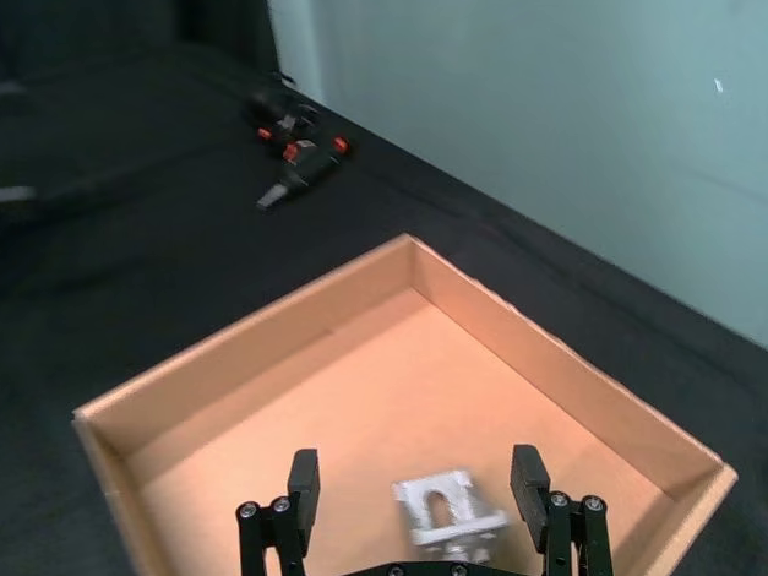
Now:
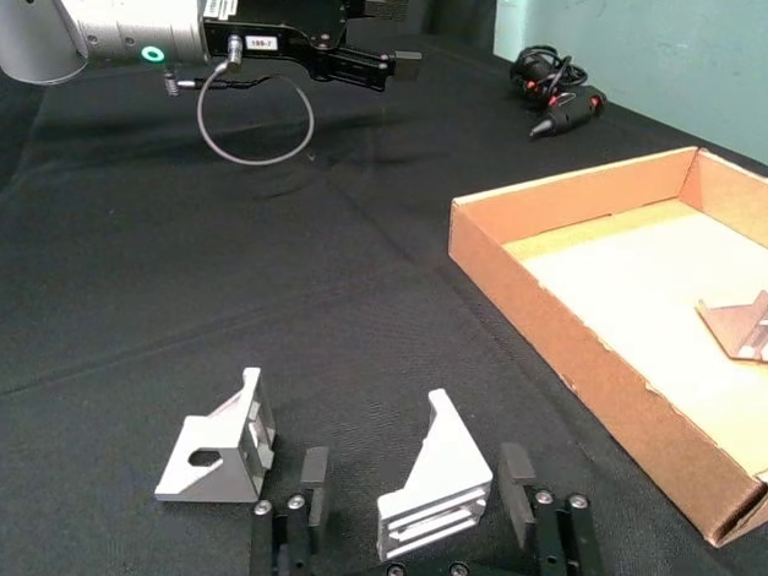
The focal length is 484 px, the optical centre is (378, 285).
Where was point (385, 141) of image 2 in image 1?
[81, 245]
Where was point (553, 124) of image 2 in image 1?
[287, 188]
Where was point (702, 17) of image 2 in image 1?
[467, 6]
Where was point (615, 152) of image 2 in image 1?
[358, 215]
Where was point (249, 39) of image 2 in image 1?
out of view
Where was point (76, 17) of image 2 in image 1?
out of view
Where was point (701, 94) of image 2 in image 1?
[482, 86]
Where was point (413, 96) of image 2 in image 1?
[138, 154]
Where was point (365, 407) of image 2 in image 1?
out of view
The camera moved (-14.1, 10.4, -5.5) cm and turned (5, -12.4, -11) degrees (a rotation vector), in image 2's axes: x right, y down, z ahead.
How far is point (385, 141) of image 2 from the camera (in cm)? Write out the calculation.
Same point in image 1: (81, 245)
Lens distortion: small
With the camera's turn undone = (81, 245) rotated by (-5, 12.4, 11) degrees = (219, 248)
Disparity in x = 219 − 385 = -166 px
Pixels from centre = 219 − 378 = -159 px
Depth = (focal length × move right − pixels from centre × move ahead) ÷ disparity = (484 × (-14.1) − (-159) × (-5.5)) ÷ (-166) = (-6824.4 − 874.5) ÷ (-166) = -7698.9 ÷ (-166) = 46.4 cm
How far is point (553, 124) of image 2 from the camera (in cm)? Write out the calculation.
Same point in image 1: (287, 188)
Lens distortion: small
With the camera's turn undone = (287, 188) rotated by (-5, 12.4, 11) degrees = (408, 227)
Disparity in x = 408 − 553 = -145 px
Pixels from centre = 408 − 378 = 30 px
Depth = (focal length × move right − pixels from centre × move ahead) ÷ disparity = (484 × (-14.1) − 30 × (-5.5)) ÷ (-145) = (-6824.4 − (-165)) ÷ (-145) = -6659.4 ÷ (-145) = 45.9 cm
